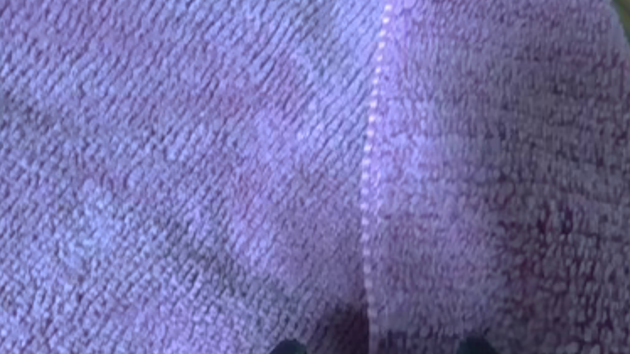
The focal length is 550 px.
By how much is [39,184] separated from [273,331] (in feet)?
0.16

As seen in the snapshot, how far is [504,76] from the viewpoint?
104 mm

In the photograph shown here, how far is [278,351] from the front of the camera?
3.50 inches

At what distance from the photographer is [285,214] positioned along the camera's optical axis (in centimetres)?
10.5

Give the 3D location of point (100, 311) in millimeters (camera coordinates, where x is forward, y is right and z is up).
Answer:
(102, -38, -24)

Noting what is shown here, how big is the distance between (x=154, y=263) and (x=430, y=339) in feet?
0.17

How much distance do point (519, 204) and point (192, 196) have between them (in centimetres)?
6.1

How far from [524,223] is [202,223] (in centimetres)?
6.0

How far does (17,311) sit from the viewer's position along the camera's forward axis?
10.1cm

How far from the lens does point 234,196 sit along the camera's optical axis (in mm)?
106

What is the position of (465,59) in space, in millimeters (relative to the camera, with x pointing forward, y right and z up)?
(105, 30, 23)

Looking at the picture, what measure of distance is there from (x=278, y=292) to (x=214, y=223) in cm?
1.8

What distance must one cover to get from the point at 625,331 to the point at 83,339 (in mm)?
97

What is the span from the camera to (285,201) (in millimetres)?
106

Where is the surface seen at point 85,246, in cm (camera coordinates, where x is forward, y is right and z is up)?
(10.3, -4.1, -1.3)

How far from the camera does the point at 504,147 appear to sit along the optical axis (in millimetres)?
101

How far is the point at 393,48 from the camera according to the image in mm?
108

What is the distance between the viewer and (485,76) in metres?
0.10
